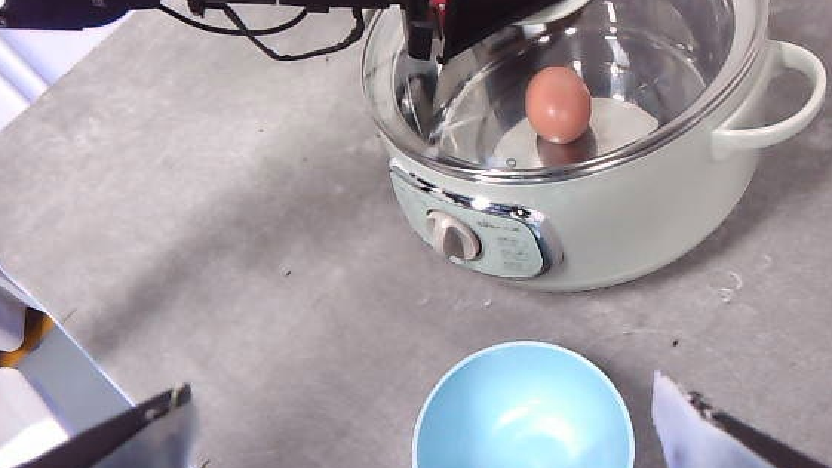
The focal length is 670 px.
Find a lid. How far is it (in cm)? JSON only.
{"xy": [657, 25], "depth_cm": 45.2}
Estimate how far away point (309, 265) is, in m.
0.543
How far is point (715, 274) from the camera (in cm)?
43.4
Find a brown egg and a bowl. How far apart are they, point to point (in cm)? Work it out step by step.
Brown egg: at (559, 104), depth ≈ 43.4 cm
Bowl: at (525, 449), depth ≈ 40.1 cm
Gap in the image plane ≈ 21.7 cm
Depth gap = 43.4 − 40.1 = 3.3 cm
Total distance = √(gap in the image plane² + depth gap²) = √(21.7² + 3.3²) = 21.9 cm
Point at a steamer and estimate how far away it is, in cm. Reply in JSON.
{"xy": [601, 239], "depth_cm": 38.1}
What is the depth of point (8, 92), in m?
1.393
